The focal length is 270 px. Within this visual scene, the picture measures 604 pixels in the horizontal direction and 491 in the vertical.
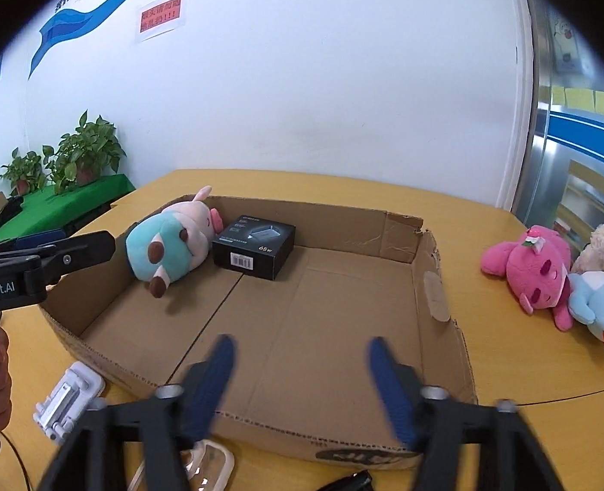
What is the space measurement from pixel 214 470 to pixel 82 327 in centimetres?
26.1

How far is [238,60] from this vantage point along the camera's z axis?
2.523ft

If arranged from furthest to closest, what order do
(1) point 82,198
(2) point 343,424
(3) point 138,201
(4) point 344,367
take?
1. (1) point 82,198
2. (3) point 138,201
3. (4) point 344,367
4. (2) point 343,424

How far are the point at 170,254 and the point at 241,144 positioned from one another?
28.78 inches

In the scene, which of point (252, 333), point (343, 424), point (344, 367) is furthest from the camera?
point (252, 333)

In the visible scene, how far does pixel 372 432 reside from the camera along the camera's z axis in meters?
0.187

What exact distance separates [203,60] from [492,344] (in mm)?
1171

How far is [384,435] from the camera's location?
18.4cm

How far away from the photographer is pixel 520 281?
33.2cm

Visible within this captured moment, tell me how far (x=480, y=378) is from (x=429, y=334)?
0.308 feet

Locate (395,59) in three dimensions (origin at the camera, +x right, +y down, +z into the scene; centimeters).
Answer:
(30.1, -61.8, 67.4)

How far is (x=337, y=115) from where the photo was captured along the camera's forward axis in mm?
817

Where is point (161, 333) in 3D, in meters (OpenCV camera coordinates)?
(-0.171, 0.103, 0.277)

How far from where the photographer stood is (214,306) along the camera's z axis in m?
0.324

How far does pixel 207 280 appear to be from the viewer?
1.212 feet

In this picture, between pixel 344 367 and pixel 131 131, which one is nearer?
pixel 344 367

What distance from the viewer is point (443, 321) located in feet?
0.725

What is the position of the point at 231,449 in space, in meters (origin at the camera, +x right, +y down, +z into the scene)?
(-0.062, 0.175, 0.174)

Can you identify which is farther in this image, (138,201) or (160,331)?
(138,201)

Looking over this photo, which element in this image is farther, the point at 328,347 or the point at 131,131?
the point at 131,131

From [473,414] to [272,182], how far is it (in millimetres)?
811

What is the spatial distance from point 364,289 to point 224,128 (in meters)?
0.839

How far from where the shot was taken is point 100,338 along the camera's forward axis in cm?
25.5
